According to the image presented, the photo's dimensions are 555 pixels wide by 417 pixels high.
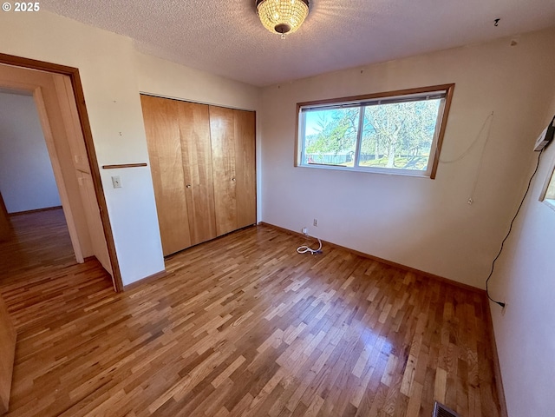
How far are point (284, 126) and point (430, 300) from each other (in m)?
2.82

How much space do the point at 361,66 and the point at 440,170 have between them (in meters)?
1.44

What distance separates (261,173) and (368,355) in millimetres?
2987

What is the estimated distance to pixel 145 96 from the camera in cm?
232

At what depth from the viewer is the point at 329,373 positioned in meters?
1.40

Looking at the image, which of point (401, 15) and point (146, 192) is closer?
point (401, 15)

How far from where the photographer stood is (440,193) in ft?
7.27

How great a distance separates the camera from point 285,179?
11.5 feet

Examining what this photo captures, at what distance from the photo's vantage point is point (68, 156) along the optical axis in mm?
2400

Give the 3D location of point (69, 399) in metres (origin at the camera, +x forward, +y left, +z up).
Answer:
(1.24, 1.19, -1.09)

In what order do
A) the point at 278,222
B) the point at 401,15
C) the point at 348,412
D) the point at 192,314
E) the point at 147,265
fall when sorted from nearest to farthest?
the point at 348,412 < the point at 401,15 < the point at 192,314 < the point at 147,265 < the point at 278,222

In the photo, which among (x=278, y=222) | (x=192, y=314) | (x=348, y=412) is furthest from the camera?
(x=278, y=222)

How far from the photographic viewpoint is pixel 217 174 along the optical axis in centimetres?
318

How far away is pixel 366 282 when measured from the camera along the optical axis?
2344 millimetres

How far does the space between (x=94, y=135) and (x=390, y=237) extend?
314 cm

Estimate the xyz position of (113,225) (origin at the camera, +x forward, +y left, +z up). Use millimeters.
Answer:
(2006, 1524, -157)

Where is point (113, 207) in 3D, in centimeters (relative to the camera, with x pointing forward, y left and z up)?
(197, 150, 1)

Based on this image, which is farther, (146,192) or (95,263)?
(95,263)

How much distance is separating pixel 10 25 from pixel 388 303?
3.47 metres

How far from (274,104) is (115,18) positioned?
2126 mm

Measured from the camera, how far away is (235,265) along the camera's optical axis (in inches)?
104

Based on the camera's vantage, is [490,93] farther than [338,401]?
Yes

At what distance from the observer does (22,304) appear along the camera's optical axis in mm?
1957
